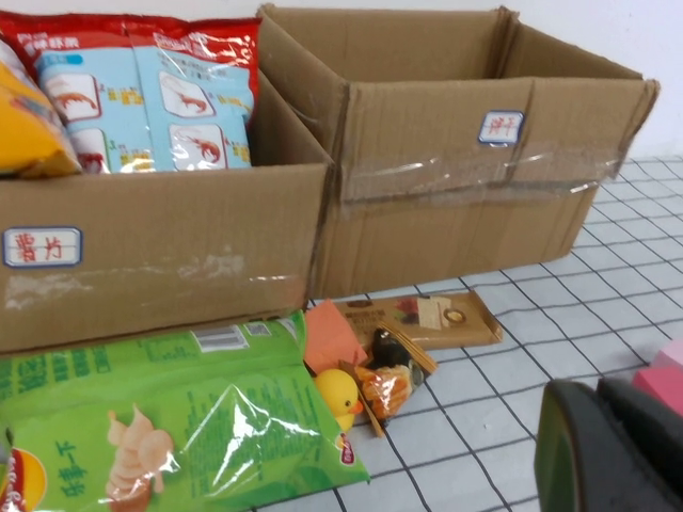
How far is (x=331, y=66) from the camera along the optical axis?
58.6cm

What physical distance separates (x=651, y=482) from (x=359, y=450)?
0.340 m

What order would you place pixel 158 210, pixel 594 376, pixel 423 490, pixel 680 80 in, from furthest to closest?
pixel 680 80, pixel 594 376, pixel 423 490, pixel 158 210

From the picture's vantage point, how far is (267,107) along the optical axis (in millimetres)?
477

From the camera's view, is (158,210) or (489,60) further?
(489,60)

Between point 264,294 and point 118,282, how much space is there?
3.67 inches

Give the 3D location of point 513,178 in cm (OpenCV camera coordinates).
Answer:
(13.9, -6.8, 51.4)

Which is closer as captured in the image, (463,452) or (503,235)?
(463,452)

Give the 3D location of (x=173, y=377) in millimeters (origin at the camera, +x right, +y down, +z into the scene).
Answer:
(-88, 61, 347)

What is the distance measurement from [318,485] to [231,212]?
0.536ft

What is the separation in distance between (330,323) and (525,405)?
0.495 feet

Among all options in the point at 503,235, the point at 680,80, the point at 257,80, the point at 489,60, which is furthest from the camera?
the point at 680,80

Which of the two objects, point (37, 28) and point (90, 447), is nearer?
point (90, 447)

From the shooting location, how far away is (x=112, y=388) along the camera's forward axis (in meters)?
0.334

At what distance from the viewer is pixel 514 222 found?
0.561 meters

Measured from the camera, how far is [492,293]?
1.864 feet

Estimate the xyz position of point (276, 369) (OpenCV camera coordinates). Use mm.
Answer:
(-35, 60, 368)

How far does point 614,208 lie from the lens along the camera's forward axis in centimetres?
75.2

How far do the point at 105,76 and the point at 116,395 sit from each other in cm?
19.2

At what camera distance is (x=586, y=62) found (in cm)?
57.1

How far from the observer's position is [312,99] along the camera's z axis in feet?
1.464

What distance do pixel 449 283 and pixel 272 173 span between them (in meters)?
0.252

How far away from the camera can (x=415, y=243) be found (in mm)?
526
